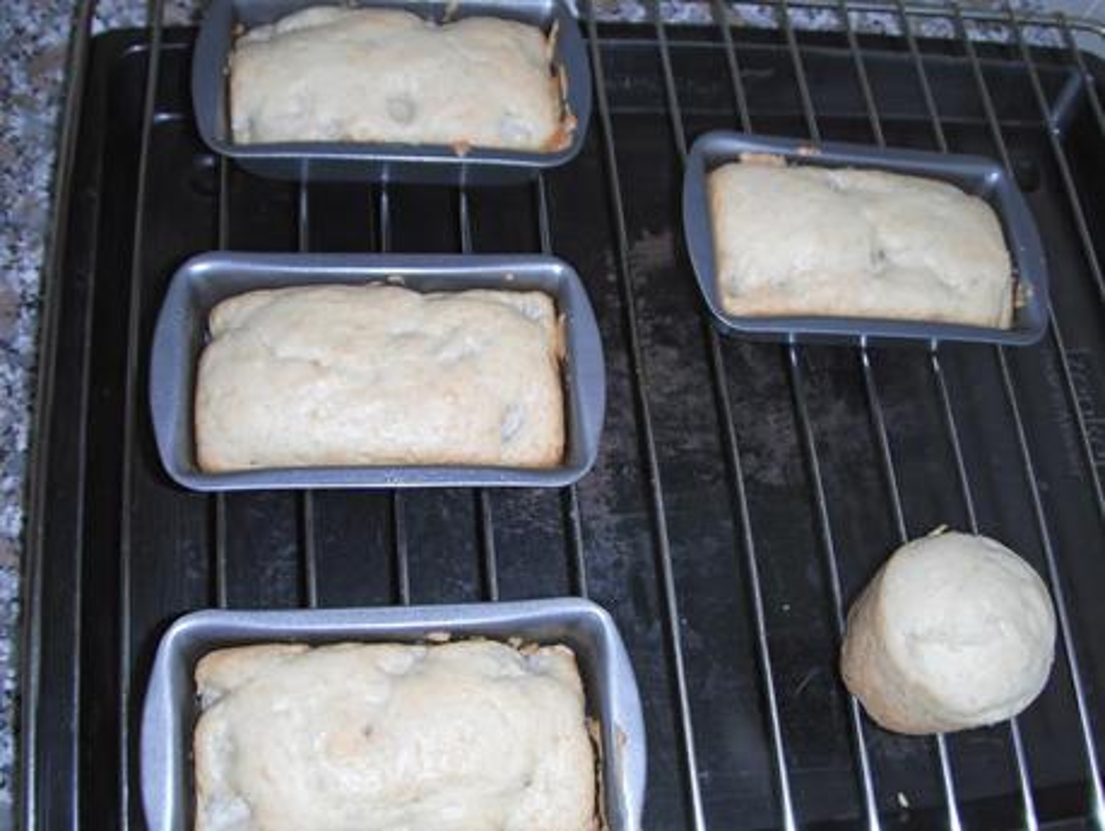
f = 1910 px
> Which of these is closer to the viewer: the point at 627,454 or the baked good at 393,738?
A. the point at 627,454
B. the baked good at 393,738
B.
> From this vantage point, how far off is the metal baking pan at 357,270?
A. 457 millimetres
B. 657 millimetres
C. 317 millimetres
B.
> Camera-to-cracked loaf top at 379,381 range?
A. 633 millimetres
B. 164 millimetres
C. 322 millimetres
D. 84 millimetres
A.
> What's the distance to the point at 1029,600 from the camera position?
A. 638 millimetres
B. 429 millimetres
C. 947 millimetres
A.
